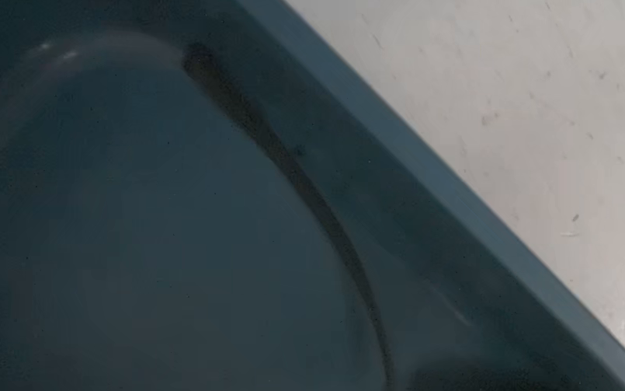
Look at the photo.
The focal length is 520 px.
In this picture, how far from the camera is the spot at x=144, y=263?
16.8 cm
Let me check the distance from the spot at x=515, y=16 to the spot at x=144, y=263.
13.1 cm
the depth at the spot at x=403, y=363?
15.6 cm
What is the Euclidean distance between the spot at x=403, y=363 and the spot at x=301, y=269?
4.1 cm
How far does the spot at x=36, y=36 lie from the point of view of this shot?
16.2 cm
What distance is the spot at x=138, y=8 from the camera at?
15.6 cm
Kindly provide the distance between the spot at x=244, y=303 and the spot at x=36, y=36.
8.1 cm
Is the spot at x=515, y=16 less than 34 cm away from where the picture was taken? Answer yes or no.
yes
